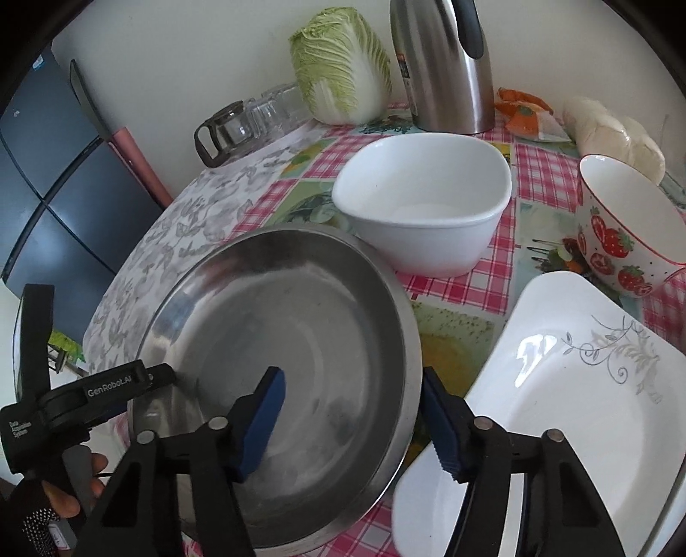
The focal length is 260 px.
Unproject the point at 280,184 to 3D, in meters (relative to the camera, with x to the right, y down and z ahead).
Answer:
(-0.089, -0.154, 0.314)

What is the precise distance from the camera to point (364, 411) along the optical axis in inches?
5.47

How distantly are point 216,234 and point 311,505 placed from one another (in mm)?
310

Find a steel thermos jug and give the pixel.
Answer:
(445, 64)

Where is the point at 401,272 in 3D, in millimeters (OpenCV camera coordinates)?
(37, -21, 179)

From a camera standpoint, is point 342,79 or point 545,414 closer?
point 545,414

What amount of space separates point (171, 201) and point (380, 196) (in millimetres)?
1508

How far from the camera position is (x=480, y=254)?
151 millimetres

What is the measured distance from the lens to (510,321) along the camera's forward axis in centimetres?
11.3

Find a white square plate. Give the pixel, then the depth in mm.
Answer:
(557, 407), 99 mm

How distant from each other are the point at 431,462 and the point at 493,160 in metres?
0.177

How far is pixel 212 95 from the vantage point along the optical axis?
21.22 inches

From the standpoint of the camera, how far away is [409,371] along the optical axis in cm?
11.3

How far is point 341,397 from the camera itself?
0.149 m

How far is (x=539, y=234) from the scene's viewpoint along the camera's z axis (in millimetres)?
164

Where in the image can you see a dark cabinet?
(43, 188)

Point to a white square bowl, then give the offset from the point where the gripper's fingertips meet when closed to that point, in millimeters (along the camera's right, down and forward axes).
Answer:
[424,206], offset (65, -119, 82)

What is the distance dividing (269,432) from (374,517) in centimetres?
8.0

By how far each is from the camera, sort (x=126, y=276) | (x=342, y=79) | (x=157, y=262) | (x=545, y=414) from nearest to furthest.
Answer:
(x=545, y=414)
(x=342, y=79)
(x=157, y=262)
(x=126, y=276)

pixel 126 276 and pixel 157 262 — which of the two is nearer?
pixel 157 262

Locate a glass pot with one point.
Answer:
(244, 124)

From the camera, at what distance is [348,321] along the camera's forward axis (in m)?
0.173

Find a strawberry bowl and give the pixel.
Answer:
(621, 232)
